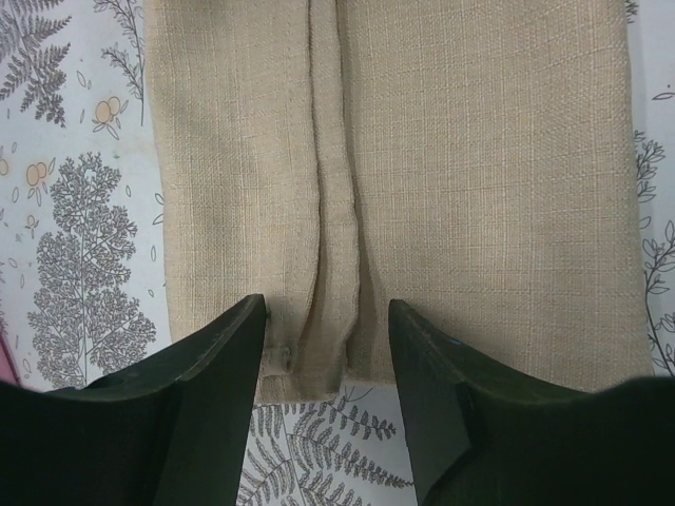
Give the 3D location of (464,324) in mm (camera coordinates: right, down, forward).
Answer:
(47, 24, 145)

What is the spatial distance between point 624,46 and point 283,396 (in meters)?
0.15

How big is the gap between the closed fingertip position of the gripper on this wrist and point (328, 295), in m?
0.006

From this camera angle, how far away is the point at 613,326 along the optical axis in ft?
0.41

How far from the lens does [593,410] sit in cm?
4.0

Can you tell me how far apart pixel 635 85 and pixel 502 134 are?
0.04m

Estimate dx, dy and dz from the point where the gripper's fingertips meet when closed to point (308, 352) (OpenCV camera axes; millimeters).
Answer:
(-6, 18, 6)

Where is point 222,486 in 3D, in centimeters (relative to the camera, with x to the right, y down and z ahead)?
(-2.5, 5.3, 9.4)

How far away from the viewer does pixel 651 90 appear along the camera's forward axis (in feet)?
0.41

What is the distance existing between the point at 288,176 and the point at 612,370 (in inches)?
4.92

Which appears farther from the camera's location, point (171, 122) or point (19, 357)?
point (19, 357)

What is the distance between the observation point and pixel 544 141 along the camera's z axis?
13.3cm

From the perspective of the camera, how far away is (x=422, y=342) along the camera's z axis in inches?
3.90

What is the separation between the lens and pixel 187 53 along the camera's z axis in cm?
16.1

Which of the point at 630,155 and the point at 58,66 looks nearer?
the point at 630,155

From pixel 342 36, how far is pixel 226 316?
109 mm

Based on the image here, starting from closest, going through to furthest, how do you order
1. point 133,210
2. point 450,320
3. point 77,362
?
point 450,320, point 133,210, point 77,362

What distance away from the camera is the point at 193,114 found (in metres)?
0.16

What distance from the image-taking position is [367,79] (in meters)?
0.15

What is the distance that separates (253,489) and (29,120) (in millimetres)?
221

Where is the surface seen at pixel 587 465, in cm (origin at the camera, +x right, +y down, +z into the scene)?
(2.6, 2.1, 4.1)

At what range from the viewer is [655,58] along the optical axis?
4.91 inches

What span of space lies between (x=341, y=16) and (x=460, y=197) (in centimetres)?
8.0

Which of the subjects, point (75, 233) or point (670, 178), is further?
point (75, 233)

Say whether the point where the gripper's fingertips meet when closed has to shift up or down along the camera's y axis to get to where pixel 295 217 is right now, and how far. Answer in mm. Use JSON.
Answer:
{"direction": "up", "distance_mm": 33}

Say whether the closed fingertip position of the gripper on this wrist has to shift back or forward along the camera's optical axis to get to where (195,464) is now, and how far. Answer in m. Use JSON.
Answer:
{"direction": "back", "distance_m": 0.073}

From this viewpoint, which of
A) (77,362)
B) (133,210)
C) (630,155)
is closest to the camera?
(630,155)
